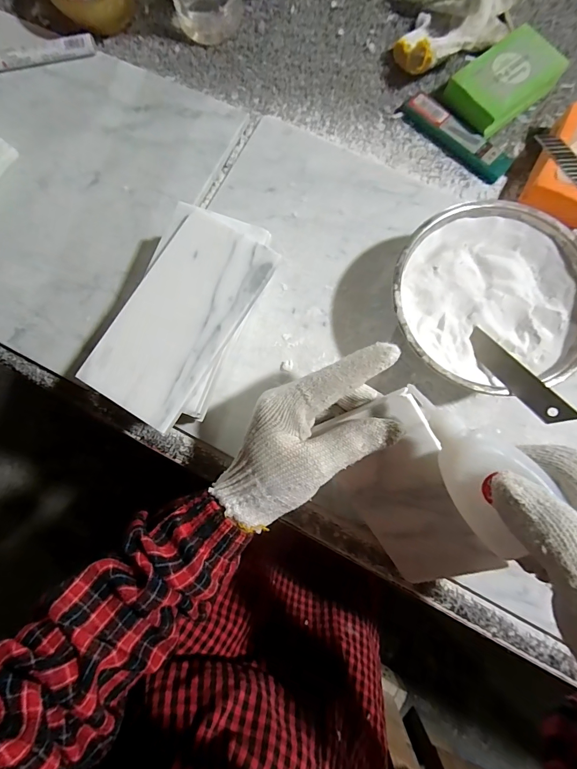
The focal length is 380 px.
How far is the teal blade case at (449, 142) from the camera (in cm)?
35.8
